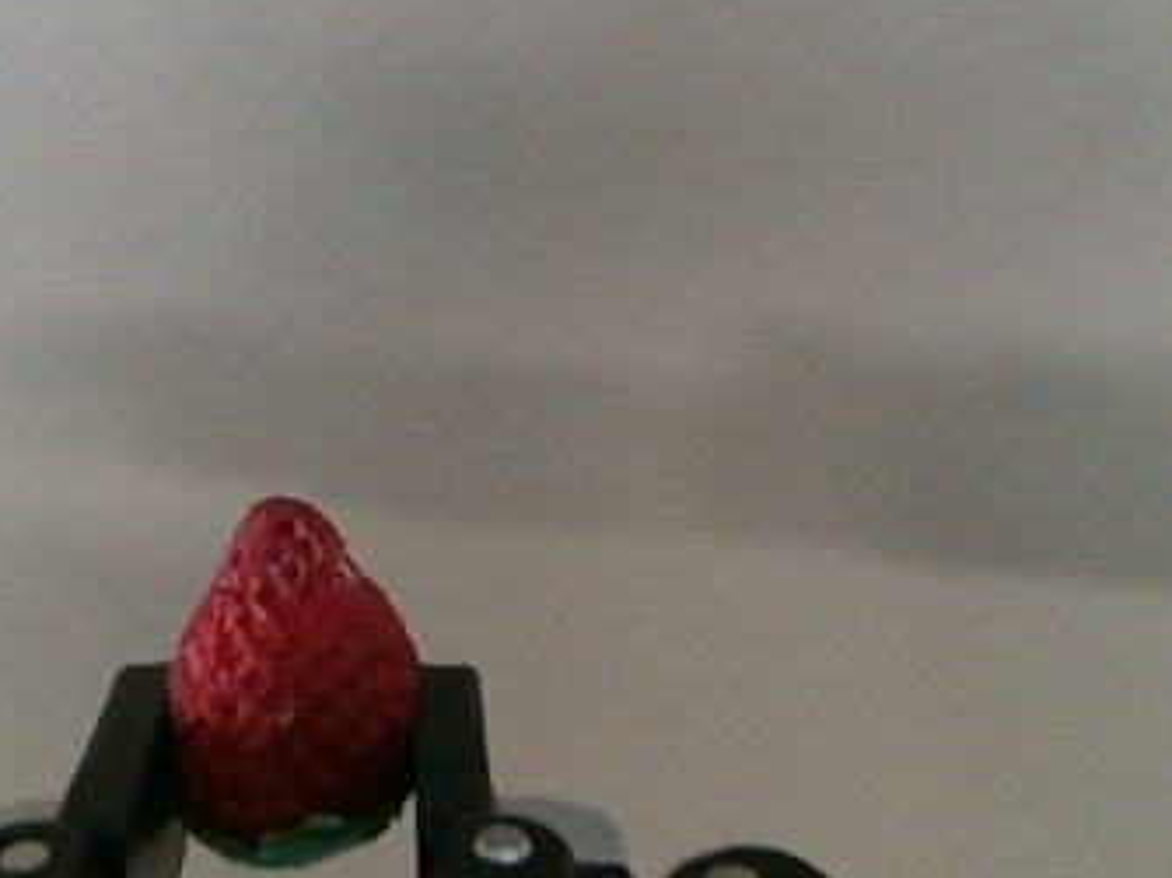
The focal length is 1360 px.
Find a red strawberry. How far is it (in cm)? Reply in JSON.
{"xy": [295, 676], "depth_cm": 14.0}
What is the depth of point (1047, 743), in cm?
21.5
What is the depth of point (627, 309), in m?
0.21
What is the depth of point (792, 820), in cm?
23.7
